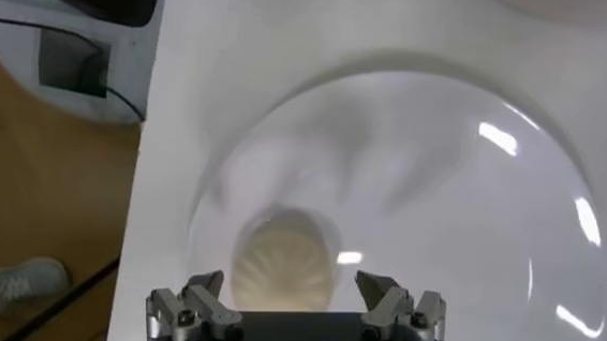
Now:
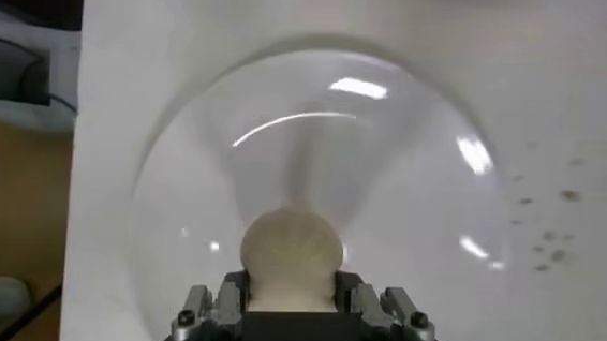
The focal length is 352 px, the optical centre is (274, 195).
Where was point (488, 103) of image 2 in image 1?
[591, 140]
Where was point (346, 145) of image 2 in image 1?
[423, 174]
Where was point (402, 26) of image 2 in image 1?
[499, 48]
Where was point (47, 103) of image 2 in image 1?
[103, 95]
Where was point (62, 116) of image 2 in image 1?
[117, 108]
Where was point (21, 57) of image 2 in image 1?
[84, 49]
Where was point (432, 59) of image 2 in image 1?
[529, 87]
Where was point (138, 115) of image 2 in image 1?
[205, 124]
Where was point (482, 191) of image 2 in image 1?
[575, 239]
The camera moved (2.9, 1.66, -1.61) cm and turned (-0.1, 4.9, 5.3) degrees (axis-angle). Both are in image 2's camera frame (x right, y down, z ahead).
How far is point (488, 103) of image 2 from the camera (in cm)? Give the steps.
In image 1: (591, 140)
Lens distortion: small
Corrected for the turn = (591, 140) rotated by (0.1, -4.9, -5.3) degrees = (535, 117)
Parallax in x = 535 - 488 = 47 px
Pixels from centre = 535 - 274 = 261 px
Depth = (focal length * move right - pixels from centre * move ahead) / parallax = (352 * 2.9 - 261 * (-1.61)) / 47 = (1020.8 - (-420.21)) / 47 = 1441.01 / 47 = 30.7 cm
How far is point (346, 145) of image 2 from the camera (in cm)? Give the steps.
In image 1: (423, 174)
Lens distortion: small
Corrected for the turn = (423, 174) rotated by (0.1, -4.9, -5.3) degrees = (386, 162)
Parallax in x = 386 - 346 = 40 px
Pixels from centre = 386 - 274 = 112 px
Depth = (focal length * move right - pixels from centre * move ahead) / parallax = (352 * 2.9 - 112 * (-1.61)) / 40 = (1020.8 - (-180.32)) / 40 = 1201.12 / 40 = 30.0 cm
